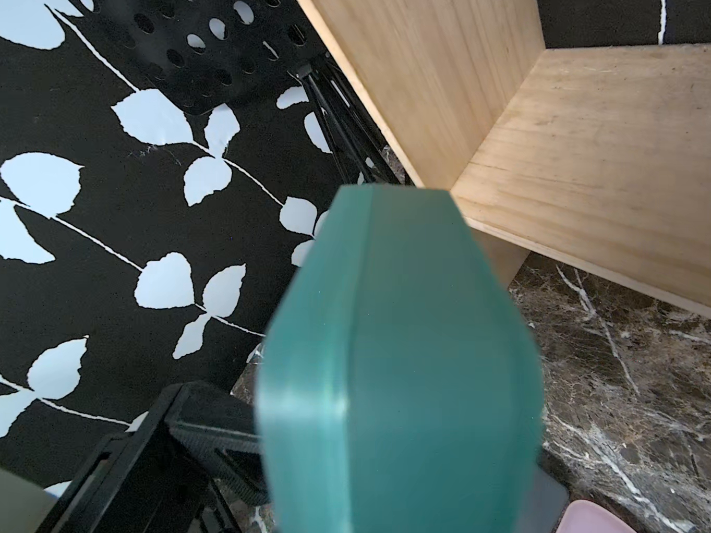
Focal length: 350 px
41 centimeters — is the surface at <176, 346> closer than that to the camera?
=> No
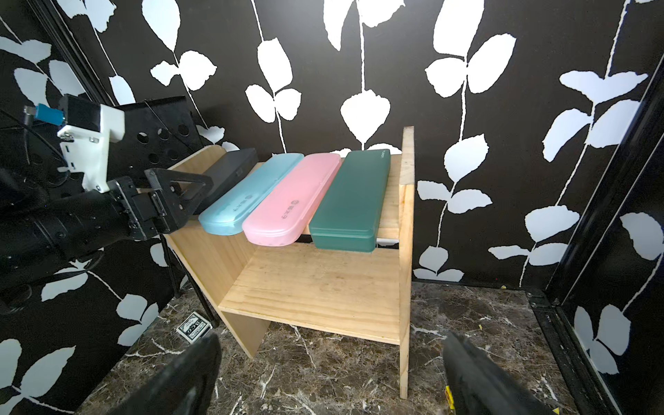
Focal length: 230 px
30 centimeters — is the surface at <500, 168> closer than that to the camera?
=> No
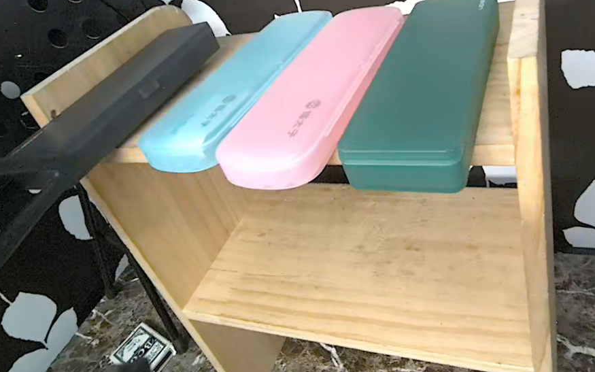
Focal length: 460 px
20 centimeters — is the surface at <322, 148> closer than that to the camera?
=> No
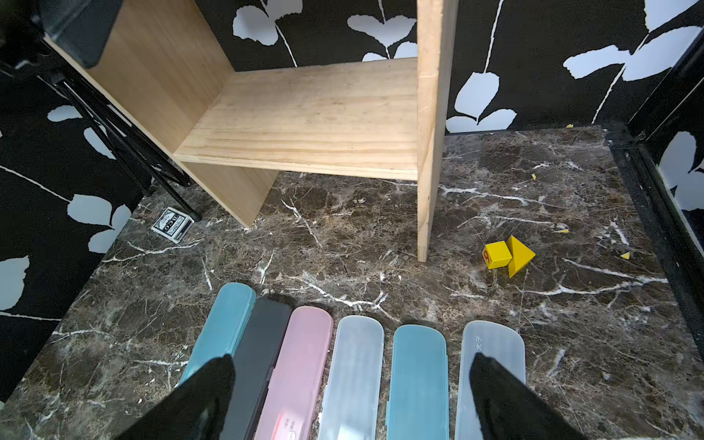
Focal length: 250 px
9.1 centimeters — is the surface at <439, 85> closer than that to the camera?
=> No
